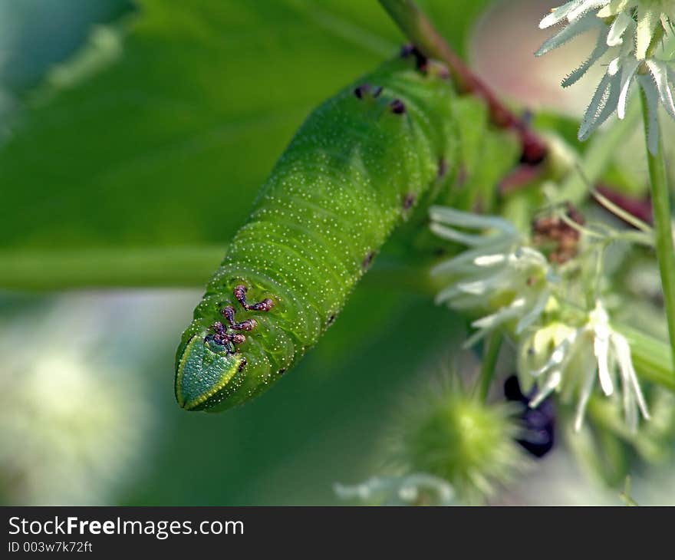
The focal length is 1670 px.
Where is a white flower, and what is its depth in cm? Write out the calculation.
Position in the image: (491, 272)
Edges: (434, 206), (534, 321)
Size in the image = √((534 - 434)² + (321 - 206)²) = 152 px
Real size ≈ 1.7 cm
Distance = focal length · real size / size in the image = 1670 · 1.7 / 152 = 18.7 cm
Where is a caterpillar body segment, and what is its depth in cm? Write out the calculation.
Position in the image: (316, 231)
Edges: (190, 409), (429, 74)
Size in the image = √((429 - 190)² + (409 - 74)²) = 412 px
Real size ≈ 4.1 cm
Distance = focal length · real size / size in the image = 1670 · 4.1 / 412 = 16.6 cm
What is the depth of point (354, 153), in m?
0.175
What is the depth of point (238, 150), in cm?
25.6
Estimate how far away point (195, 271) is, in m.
0.220
